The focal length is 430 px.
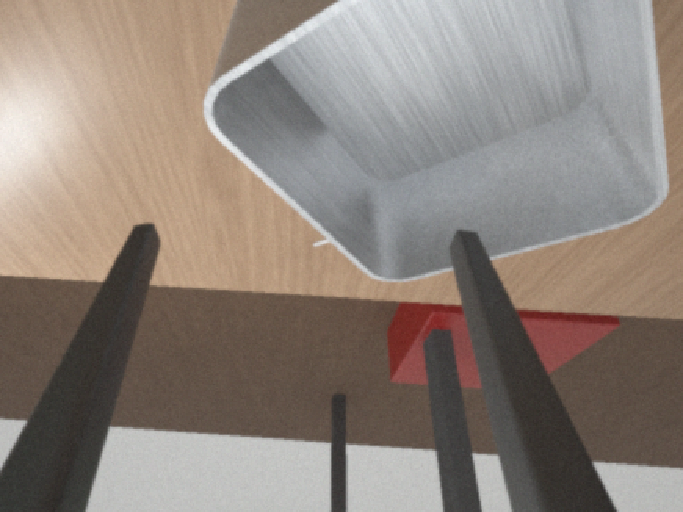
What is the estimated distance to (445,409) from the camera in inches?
53.35

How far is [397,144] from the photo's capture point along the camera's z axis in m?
0.23

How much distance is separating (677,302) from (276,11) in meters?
0.41

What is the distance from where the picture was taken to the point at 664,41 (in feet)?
0.61

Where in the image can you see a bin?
(456, 55)

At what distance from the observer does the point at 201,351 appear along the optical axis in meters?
2.38

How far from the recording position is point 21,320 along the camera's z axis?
2.08 meters

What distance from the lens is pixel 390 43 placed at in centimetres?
17.9

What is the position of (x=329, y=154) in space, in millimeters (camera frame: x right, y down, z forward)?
(-7, -52, 212)

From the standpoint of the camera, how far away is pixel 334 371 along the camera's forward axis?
2609mm

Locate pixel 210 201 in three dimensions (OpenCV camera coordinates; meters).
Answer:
(-0.088, -0.037, 0.275)

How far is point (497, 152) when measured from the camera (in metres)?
0.23
